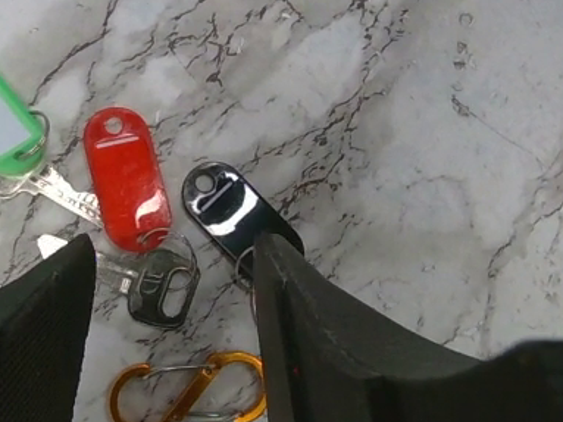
Which direction, right or left, takes the gripper closer to the red clip located at 116,138?
Left.
Quick check: is the end effector to the left of the green tag located at 6,137? Return a boolean.
False
Which horizontal direction, as seen in the wrist camera image, should the silver key located at 44,183 be moved so it's aligned with the gripper?
Right.
